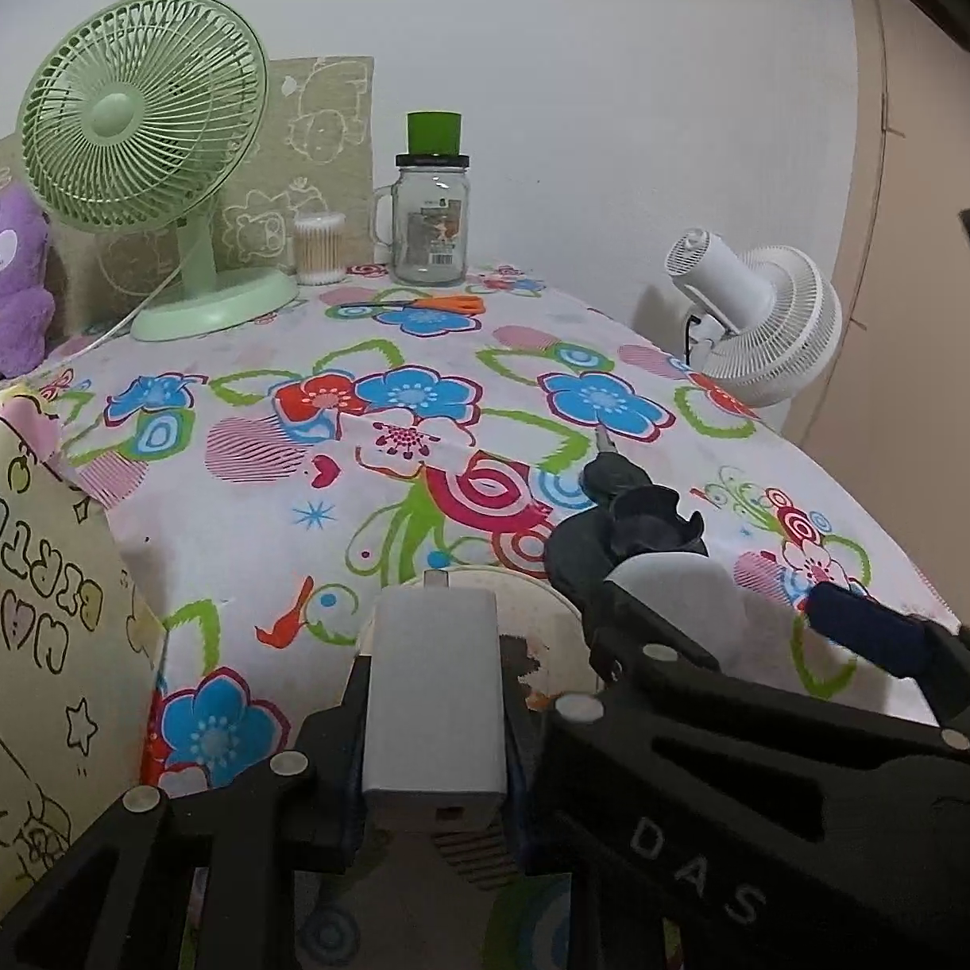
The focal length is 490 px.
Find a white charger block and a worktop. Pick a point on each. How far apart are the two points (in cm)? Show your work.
White charger block: at (435, 705), depth ~ 8.6 cm
Worktop: at (263, 499), depth ~ 19.8 cm
Offset across the image ~ 8.6 cm
Depth offset = 19.8 - 8.6 = 11.2 cm
Total distance = sqrt(offset across the image**2 + depth offset**2) = sqrt(8.6**2 + 11.2**2) = 14.1 cm
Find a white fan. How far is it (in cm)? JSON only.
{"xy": [755, 320], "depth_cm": 52.9}
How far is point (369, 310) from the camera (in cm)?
37.9
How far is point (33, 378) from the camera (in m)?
0.33
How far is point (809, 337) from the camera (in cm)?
45.3
